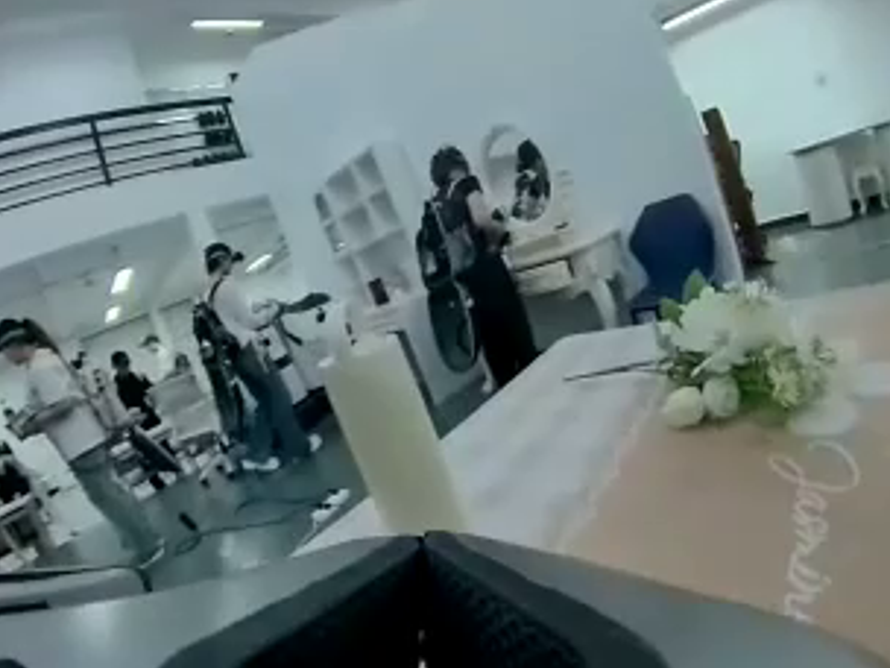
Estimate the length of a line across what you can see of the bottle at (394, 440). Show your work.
Actual size ~ 5.9 cm
Endpoints: (354, 457), (433, 425)
Size in the image = sqrt((433 - 354)**2 + (457 - 425)**2) = 85 px
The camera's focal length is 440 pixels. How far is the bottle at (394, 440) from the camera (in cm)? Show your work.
Depth = focal length * actual size / size in the image = 440 * 5.9 / 85 = 30.5 cm
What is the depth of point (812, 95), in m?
3.038
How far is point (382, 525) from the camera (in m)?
0.387
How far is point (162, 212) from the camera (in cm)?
386.8
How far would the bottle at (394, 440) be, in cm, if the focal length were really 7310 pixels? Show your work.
Depth = focal length * actual size / size in the image = 7310 * 5.9 / 85 = 507.4 cm
